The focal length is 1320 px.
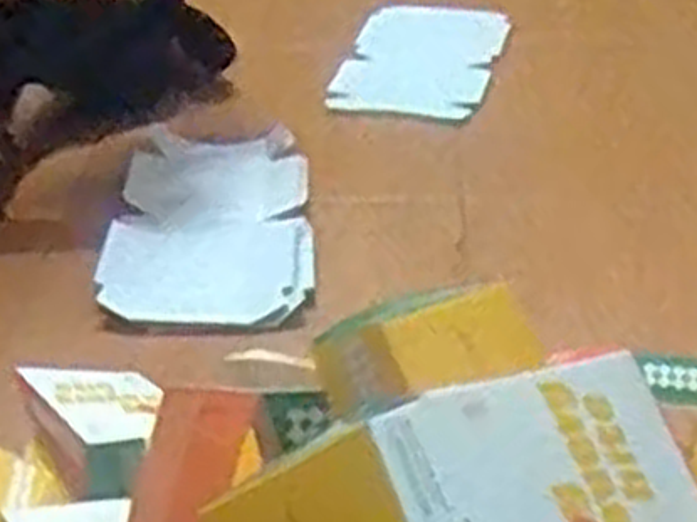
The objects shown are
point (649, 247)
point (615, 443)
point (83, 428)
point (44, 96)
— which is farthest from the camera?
point (44, 96)

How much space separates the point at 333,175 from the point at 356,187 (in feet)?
0.098

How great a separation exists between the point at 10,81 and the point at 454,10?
567mm

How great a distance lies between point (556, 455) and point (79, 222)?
31.78 inches

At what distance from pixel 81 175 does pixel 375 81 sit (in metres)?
0.355

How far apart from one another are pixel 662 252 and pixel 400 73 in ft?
1.211

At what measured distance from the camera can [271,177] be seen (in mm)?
1301

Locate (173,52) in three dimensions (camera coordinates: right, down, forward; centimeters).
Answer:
(-19.8, -23.6, 147.1)

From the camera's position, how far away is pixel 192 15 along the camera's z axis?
1.458 metres

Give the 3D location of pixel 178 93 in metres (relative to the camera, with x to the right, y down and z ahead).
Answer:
(-0.193, -0.191, 1.481)

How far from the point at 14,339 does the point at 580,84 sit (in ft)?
2.465

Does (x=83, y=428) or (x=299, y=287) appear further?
(x=299, y=287)

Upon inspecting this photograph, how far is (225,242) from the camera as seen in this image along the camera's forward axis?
121.5 centimetres

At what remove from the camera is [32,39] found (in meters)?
1.342

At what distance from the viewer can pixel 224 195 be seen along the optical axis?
1.294 meters

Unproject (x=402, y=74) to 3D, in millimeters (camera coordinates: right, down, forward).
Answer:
(60, -209, 1475)

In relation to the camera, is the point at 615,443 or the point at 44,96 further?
the point at 44,96

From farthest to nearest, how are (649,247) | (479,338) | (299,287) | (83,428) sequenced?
(649,247)
(299,287)
(83,428)
(479,338)

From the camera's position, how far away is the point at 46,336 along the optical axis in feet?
3.593

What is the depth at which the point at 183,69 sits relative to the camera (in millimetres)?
1486

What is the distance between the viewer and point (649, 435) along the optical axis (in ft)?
1.896

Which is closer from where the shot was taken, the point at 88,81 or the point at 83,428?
the point at 83,428

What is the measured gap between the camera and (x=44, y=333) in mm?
1098
